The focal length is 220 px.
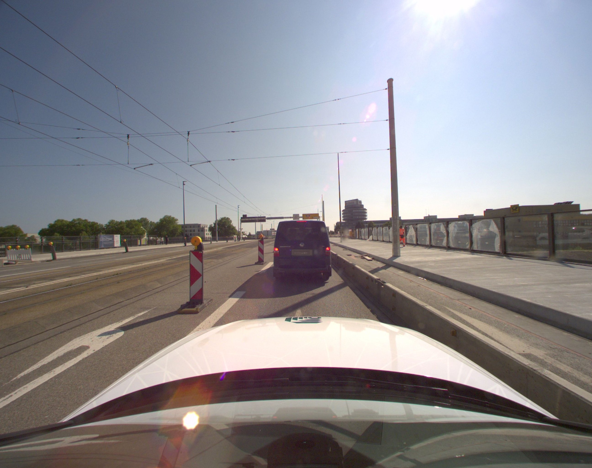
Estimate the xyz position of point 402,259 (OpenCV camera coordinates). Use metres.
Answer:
(4.94, 1.29, 10.71)

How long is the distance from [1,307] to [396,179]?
561 inches

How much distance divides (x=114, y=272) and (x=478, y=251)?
17169 millimetres

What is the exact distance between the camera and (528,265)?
7.62m

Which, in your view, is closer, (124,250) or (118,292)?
(118,292)

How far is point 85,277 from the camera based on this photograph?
727cm

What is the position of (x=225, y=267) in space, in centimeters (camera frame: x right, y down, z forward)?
(-337, 156, 996)

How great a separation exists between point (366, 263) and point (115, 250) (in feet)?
106

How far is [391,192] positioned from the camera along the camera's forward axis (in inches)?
482

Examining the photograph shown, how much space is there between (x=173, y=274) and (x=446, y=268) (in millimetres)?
9666

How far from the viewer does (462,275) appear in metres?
6.68

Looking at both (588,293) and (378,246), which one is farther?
(378,246)

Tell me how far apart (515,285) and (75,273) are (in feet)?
46.8

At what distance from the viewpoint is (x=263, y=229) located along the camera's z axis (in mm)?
11440

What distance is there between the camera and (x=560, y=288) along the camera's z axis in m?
4.91

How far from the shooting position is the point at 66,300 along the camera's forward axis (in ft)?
15.6

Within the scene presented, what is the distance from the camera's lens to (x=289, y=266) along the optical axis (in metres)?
6.82

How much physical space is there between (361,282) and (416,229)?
15.0m

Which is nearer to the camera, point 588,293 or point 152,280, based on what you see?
point 588,293

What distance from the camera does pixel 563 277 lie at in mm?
5767

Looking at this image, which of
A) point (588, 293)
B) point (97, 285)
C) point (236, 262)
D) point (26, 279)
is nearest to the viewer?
point (588, 293)

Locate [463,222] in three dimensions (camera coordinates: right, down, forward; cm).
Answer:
(983, -63, 1336)

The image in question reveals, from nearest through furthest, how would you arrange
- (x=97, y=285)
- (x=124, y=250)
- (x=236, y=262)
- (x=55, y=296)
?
1. (x=55, y=296)
2. (x=97, y=285)
3. (x=236, y=262)
4. (x=124, y=250)
